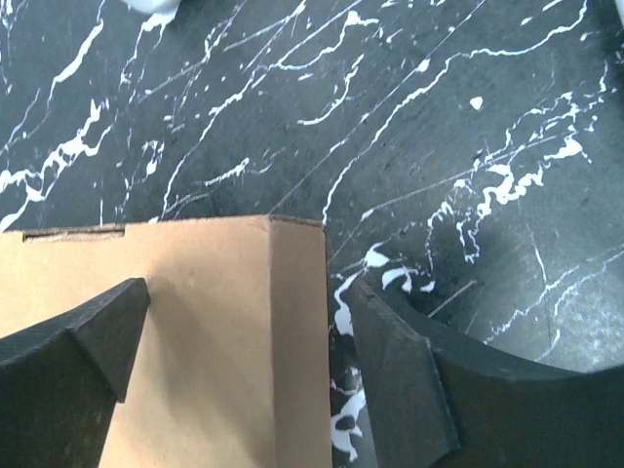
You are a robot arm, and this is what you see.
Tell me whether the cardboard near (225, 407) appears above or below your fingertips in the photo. below
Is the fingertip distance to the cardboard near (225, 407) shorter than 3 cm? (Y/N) N
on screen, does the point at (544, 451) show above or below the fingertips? below
